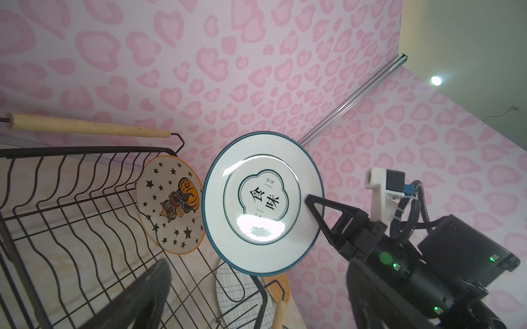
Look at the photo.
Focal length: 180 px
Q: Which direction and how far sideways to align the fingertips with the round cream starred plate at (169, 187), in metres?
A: 0.205 m left
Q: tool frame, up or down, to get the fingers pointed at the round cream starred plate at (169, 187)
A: down
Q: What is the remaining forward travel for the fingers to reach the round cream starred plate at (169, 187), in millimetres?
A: about 314 mm
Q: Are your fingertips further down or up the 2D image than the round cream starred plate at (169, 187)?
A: down
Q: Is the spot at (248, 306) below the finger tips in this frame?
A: yes
